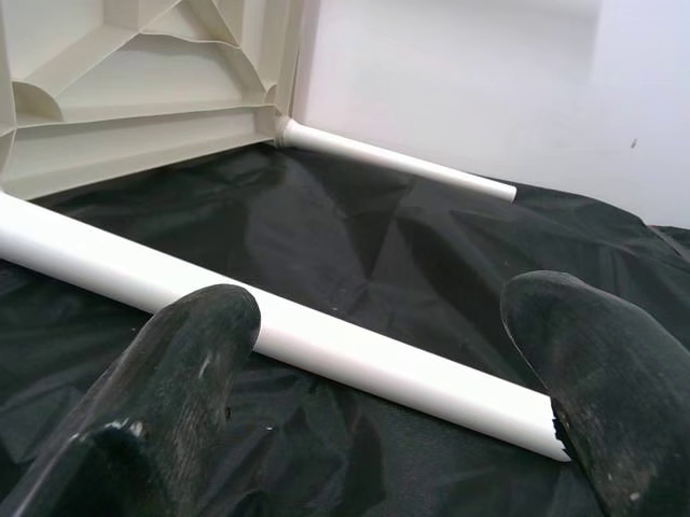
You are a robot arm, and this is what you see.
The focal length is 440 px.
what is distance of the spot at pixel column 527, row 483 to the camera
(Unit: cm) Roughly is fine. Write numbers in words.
Eighteen centimetres
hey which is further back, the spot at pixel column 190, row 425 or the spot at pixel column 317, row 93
The spot at pixel column 317, row 93
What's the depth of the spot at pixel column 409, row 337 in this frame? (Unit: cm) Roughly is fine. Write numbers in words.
Twenty-six centimetres
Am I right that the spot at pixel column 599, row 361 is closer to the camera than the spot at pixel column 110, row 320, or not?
Yes
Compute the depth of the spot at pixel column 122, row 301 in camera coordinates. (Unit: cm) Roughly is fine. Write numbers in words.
Twenty-four centimetres
